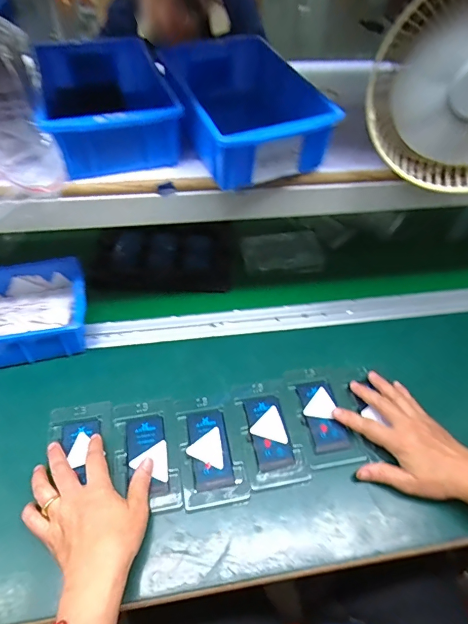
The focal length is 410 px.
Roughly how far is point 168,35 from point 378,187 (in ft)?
2.21

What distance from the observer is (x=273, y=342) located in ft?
1.93

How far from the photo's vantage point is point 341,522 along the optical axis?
43.8 cm

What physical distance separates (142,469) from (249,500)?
121 millimetres

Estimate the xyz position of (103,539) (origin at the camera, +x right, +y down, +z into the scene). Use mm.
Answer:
(-119, 206, 368)

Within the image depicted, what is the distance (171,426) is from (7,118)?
36.8 centimetres

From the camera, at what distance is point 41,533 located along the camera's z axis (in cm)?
38.9

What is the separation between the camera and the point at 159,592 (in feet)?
1.28

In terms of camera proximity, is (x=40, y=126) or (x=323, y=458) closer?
(x=40, y=126)

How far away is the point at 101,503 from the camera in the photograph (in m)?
0.39

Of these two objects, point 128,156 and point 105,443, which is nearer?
point 128,156

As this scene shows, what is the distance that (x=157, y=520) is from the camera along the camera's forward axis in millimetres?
427

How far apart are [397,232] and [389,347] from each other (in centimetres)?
27.9

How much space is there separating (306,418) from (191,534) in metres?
0.19

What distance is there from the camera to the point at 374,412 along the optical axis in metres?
0.50

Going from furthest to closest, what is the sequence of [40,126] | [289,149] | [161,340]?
1. [161,340]
2. [289,149]
3. [40,126]

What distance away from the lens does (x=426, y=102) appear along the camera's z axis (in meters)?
0.40

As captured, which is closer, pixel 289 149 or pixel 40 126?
pixel 40 126

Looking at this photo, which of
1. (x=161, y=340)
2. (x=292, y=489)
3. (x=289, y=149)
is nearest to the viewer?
(x=289, y=149)

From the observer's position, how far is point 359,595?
20.28 inches

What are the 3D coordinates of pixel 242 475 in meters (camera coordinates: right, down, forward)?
(0.009, 0.184, 0.457)

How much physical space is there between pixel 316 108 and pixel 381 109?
0.242 feet

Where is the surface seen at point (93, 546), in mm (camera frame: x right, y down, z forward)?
(-126, 211, 364)
